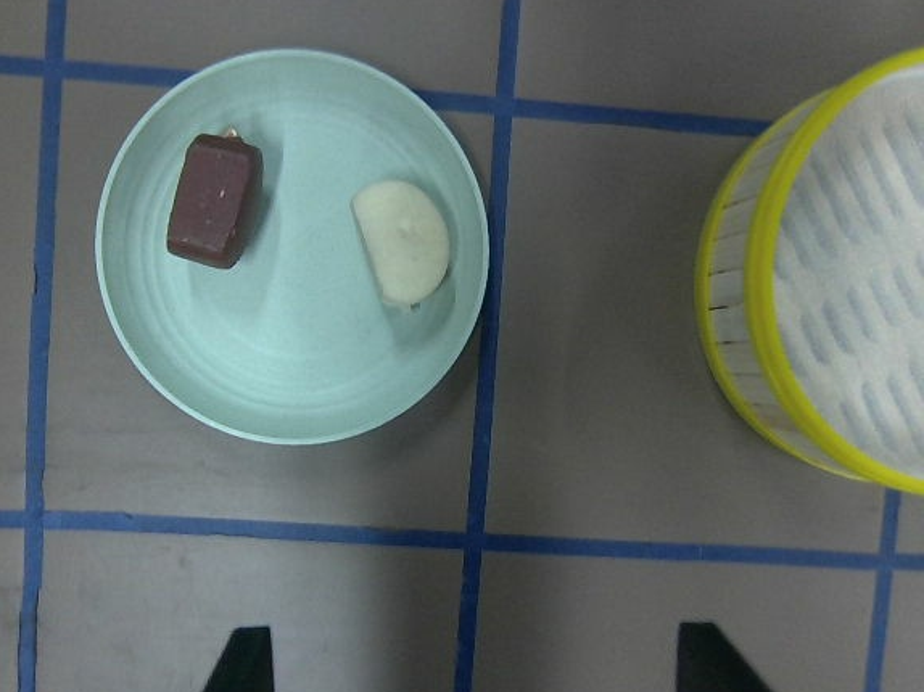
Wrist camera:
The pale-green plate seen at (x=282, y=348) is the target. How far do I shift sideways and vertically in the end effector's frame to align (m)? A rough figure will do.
left: 0.08 metres and up: 0.05 metres
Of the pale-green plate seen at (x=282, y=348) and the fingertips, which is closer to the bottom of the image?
the fingertips
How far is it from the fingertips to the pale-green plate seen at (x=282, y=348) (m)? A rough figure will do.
0.27 metres
